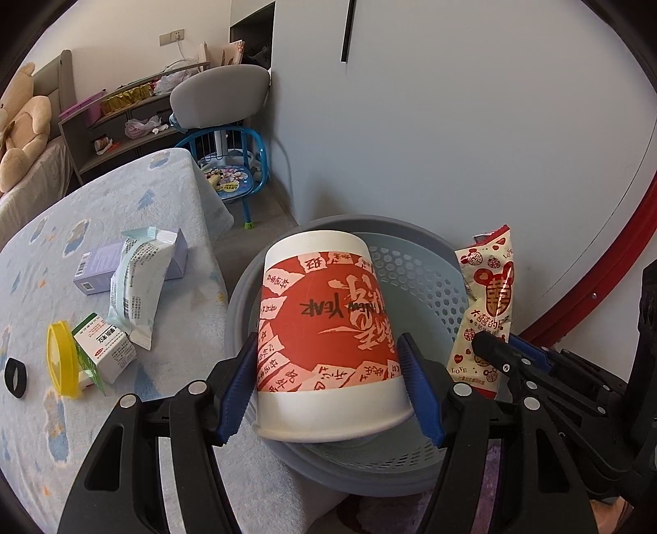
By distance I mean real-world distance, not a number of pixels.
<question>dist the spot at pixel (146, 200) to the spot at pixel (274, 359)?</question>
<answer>The distance is about 37.8 cm.</answer>
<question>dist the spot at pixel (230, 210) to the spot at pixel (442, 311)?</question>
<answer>The distance is about 94.6 cm.</answer>
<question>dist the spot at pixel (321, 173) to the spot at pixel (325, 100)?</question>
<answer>The distance is about 20.9 cm.</answer>
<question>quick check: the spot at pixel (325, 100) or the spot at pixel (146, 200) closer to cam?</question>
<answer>Looks like the spot at pixel (146, 200).</answer>
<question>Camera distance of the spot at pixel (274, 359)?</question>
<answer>It's about 8.8 cm away.</answer>
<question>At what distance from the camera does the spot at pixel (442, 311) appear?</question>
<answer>Estimated at 29.9 cm.</answer>
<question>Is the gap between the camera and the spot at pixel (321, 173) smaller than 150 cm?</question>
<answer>yes</answer>
